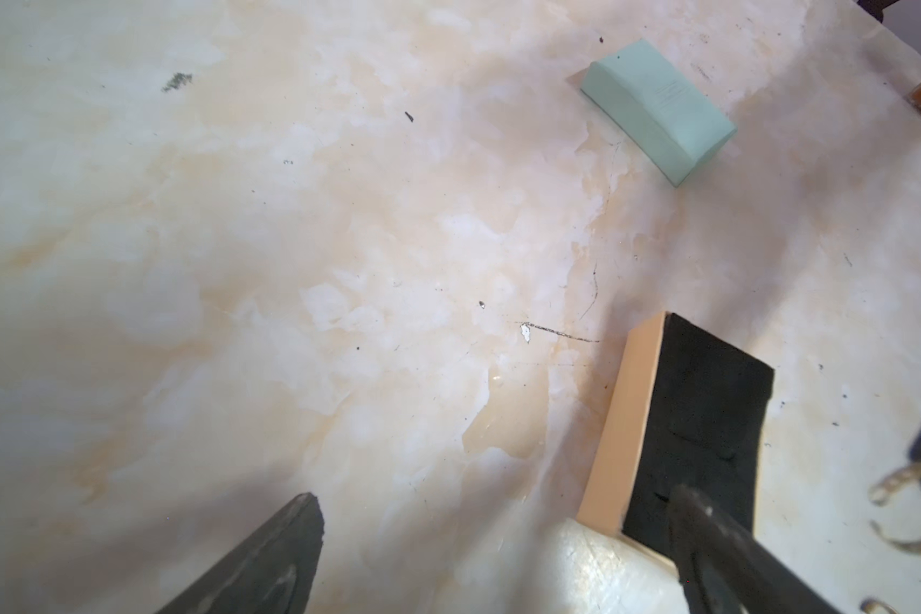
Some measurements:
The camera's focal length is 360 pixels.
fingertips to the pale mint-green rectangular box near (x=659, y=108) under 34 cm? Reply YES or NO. YES.
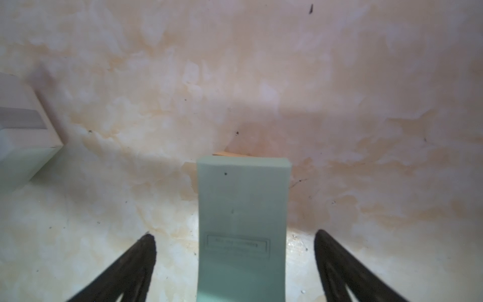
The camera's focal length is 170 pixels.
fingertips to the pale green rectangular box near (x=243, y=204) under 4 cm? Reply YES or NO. YES.
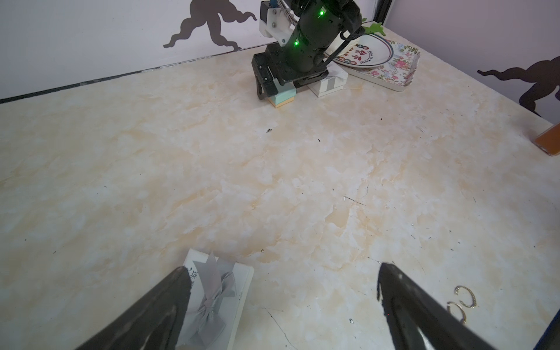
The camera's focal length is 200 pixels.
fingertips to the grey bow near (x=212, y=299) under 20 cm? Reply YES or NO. YES.
